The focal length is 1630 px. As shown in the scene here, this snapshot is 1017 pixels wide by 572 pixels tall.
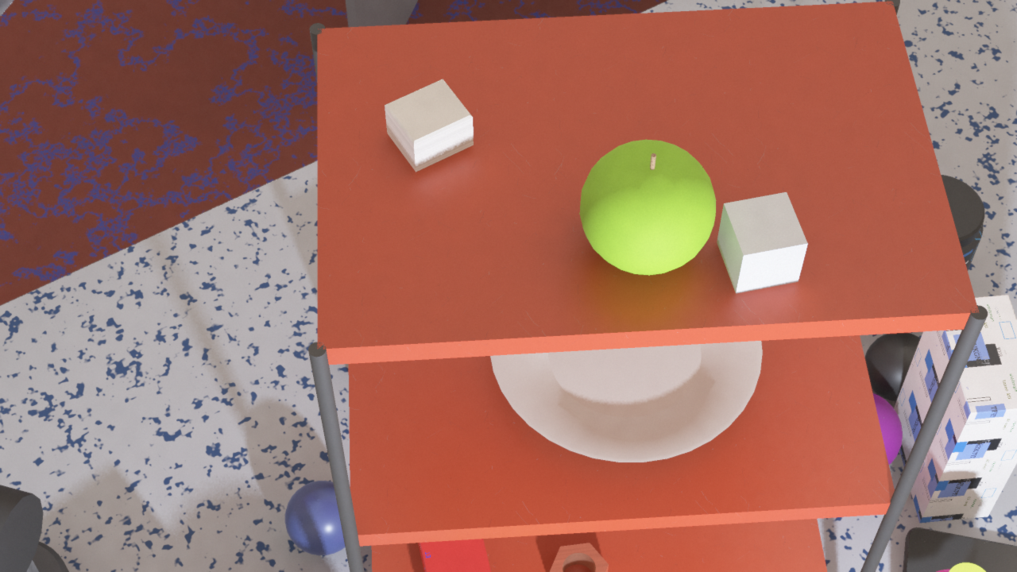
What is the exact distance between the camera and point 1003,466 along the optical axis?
1.203m

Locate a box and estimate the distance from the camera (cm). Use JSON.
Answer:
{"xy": [969, 420], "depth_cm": 113.7}

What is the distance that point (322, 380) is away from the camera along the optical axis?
0.849m

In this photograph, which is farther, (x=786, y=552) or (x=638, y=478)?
(x=786, y=552)

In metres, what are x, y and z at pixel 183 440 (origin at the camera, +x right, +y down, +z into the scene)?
(-0.262, 0.124, 1.311)

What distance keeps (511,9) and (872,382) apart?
1422 millimetres

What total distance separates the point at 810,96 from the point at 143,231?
1581mm

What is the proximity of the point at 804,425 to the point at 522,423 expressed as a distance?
183 millimetres

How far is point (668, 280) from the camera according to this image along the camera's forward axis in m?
0.857

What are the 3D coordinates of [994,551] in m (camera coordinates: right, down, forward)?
(0.372, 0.204, 1.246)

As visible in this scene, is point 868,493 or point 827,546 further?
point 827,546

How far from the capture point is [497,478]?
40.63 inches

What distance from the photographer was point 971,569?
1108 mm

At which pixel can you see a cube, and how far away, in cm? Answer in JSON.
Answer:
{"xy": [761, 242], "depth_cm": 82.8}

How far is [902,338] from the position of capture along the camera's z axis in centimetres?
130.1

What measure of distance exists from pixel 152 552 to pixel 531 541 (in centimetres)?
29.2

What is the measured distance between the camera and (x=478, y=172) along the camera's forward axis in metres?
0.898

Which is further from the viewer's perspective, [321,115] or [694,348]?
[694,348]

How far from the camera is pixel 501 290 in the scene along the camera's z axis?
853 millimetres
